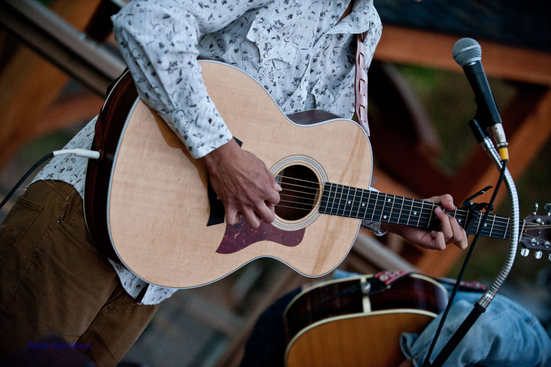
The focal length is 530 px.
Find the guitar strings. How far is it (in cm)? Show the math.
Pixel: (464, 212)
Edges: (283, 184), (546, 228)
Apparent size = sqrt((546 - 283)**2 + (228 - 184)**2) = 267 px
Actual size ~ 51.9 cm
Distance = focal length * actual size / apparent size = 530 * 51.9 / 267 = 103.0 cm
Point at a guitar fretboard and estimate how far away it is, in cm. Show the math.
Pixel: (404, 210)
Edges: (323, 198), (508, 229)
Apparent size = sqrt((508 - 323)**2 + (229 - 198)**2) = 188 px
Actual size ~ 34.7 cm
Distance = focal length * actual size / apparent size = 530 * 34.7 / 188 = 97.8 cm
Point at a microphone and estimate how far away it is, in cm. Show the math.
Pixel: (480, 90)
Edges: (461, 38), (506, 159)
Apparent size = sqrt((506 - 461)**2 + (159 - 38)**2) = 129 px
Actual size ~ 20.3 cm
Distance = focal length * actual size / apparent size = 530 * 20.3 / 129 = 83.4 cm
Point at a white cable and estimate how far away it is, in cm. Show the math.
Pixel: (78, 153)
Edges: (53, 151), (99, 154)
Apparent size = sqrt((99 - 53)**2 + (154 - 151)**2) = 46 px
Actual size ~ 6.5 cm
Distance = focal length * actual size / apparent size = 530 * 6.5 / 46 = 74.9 cm
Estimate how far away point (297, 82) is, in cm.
90.5
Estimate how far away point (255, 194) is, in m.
0.792
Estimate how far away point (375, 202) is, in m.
0.959
